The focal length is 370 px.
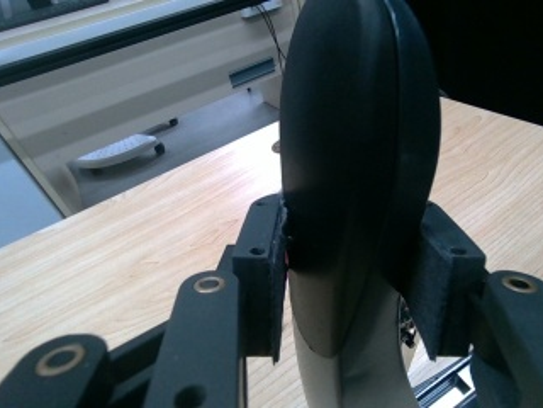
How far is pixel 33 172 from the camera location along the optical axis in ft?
4.44

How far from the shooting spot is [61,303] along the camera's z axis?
404 mm

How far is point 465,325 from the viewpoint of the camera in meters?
0.07

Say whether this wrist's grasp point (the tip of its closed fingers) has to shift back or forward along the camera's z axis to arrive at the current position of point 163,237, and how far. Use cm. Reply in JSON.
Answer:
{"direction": "forward", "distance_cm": 33.9}

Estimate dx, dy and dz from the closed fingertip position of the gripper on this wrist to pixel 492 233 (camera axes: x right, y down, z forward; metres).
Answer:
(0.191, 0.021, 0.220)

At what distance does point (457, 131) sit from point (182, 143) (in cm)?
171.8

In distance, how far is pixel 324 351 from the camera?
3.66 inches

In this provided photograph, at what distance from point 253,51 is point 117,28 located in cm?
65.4

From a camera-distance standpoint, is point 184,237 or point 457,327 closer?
point 457,327

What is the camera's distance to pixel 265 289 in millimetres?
78

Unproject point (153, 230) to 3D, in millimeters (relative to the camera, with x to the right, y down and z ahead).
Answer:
(-144, 32, 467)

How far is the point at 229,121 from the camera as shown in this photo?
211.5cm

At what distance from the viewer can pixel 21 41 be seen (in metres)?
1.11

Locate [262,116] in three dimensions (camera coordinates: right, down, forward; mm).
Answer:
(-48, -491, 2083)

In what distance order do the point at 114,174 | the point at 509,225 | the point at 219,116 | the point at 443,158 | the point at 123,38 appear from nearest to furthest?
the point at 509,225 → the point at 443,158 → the point at 123,38 → the point at 114,174 → the point at 219,116

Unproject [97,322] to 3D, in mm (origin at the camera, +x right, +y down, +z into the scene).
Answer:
(-167, 114, 370)

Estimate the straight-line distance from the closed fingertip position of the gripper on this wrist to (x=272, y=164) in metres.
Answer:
0.42

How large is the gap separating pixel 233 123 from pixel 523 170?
1820 millimetres

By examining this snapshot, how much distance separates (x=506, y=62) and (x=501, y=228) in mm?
1008

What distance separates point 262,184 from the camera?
1.610 feet

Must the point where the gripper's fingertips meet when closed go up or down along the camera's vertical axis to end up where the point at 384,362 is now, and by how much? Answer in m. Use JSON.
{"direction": "down", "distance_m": 0.034}

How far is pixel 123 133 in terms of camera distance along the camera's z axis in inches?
58.91

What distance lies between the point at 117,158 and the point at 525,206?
6.139ft

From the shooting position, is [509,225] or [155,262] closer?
[509,225]

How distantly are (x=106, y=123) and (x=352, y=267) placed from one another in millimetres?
1533

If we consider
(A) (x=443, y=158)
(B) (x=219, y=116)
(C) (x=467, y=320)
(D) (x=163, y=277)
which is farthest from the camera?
(B) (x=219, y=116)

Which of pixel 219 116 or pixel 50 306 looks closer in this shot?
pixel 50 306
